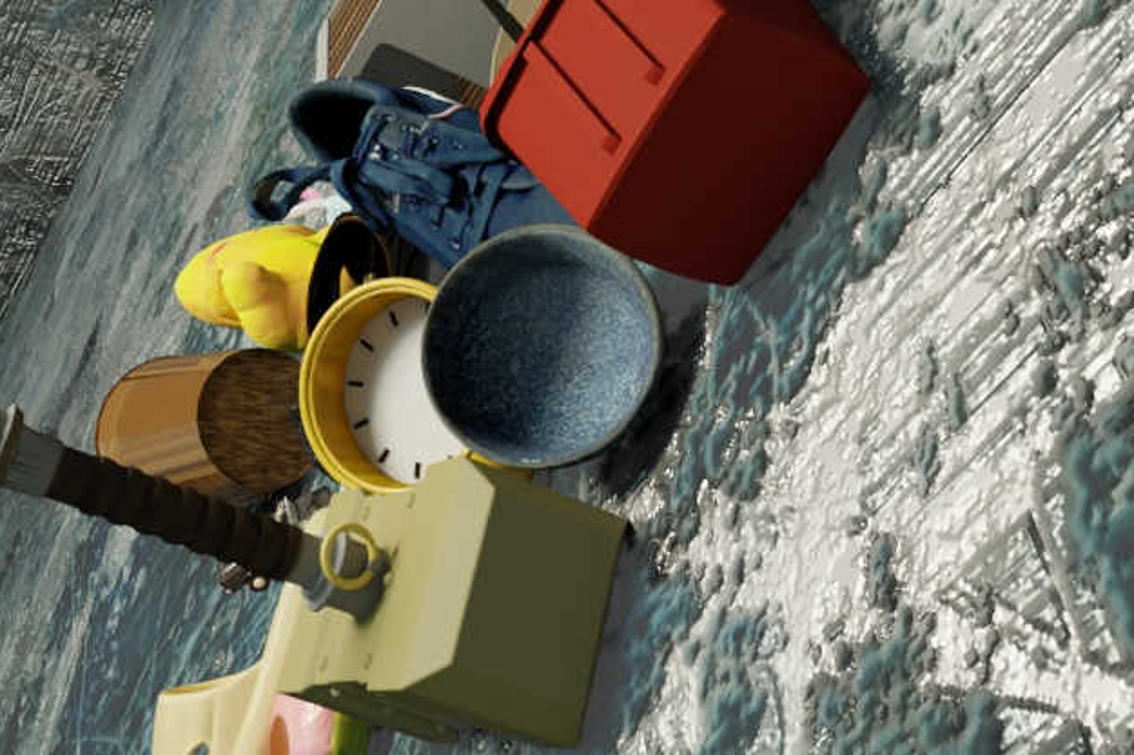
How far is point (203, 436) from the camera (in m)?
1.16
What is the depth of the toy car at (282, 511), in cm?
108.1
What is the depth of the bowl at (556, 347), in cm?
77.8
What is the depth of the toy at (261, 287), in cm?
128.8
